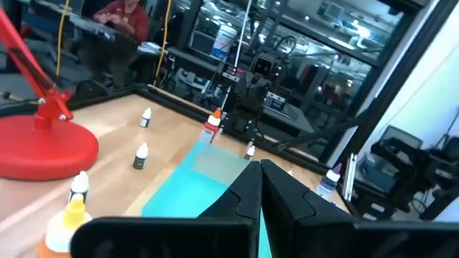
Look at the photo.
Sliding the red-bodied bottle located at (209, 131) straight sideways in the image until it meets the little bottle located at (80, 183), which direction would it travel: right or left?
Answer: left
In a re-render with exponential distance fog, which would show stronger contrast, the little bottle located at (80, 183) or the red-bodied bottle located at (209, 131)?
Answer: the little bottle
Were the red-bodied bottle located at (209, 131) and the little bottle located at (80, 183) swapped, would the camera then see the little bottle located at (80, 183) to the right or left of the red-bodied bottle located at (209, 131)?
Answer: right
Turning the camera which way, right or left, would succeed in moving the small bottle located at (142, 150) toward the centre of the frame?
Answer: left
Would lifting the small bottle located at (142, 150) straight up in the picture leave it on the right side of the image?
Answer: no
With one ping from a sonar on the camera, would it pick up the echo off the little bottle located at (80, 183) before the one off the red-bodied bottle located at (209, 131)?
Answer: yes
